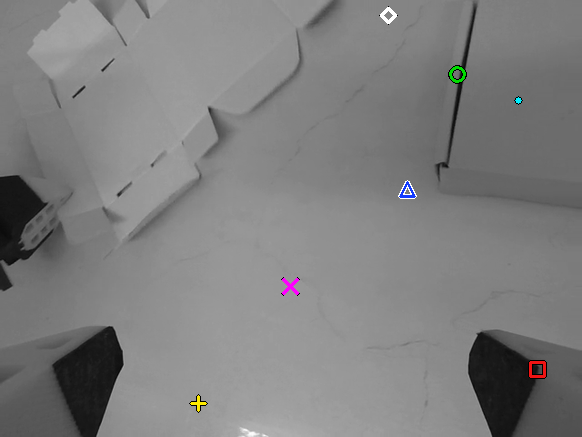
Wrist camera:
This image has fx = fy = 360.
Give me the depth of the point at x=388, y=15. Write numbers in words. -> Twenty-seven centimetres
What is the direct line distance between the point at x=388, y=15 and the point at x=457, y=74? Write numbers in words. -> Ten centimetres
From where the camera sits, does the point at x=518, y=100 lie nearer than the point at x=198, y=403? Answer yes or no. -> Yes
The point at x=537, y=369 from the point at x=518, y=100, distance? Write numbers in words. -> Sixteen centimetres
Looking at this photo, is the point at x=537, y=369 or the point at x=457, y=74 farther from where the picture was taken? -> The point at x=457, y=74
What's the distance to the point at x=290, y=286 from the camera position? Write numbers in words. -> Twenty-six centimetres
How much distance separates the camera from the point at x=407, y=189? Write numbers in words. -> Twenty-four centimetres
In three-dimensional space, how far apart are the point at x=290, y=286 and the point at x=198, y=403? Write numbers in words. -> Twelve centimetres
